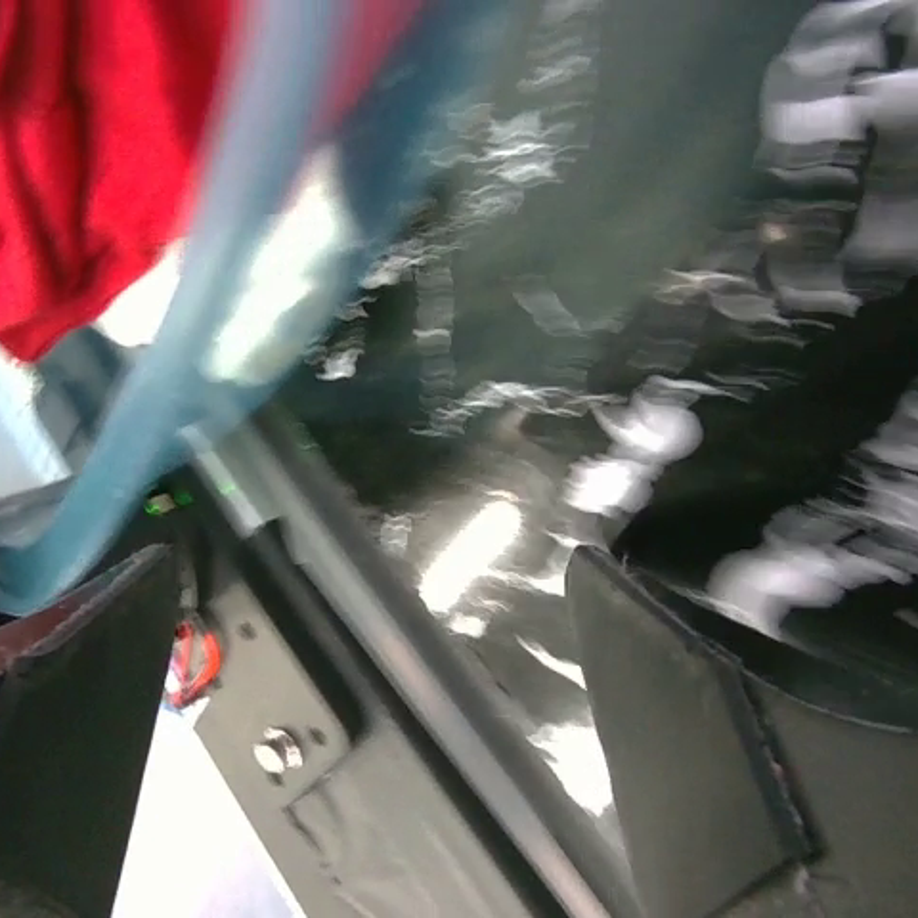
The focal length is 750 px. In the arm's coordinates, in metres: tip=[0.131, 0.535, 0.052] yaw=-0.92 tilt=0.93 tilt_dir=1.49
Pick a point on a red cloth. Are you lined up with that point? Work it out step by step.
Red cloth: pixel (4, 144)
Spot straight below the gripper: (482, 518)
Error right in the picture ≈ -0.078 m
Error up in the picture ≈ 0.082 m
Picture right, in the arm's axes = (cos(yaw), sin(yaw)) = (cos(-0.92), sin(-0.92)) = (0.606, -0.796)
Picture up, in the arm's axes = (-sin(yaw), cos(yaw)) = (0.796, 0.606)
Move = error right × picture right + error up × picture up = -0.078 × (0.606, -0.796) + 0.082 × (0.796, 0.606) = (0.018, 0.112) m
New position = tip + move = (0.131, 0.535) + (0.018, 0.112) = (0.149, 0.647) m
Distance to move = √(0.018² + 0.112²) = 0.113 m
Lined up (within 0.02 m)? 0.113 ≥ 0.02, so no
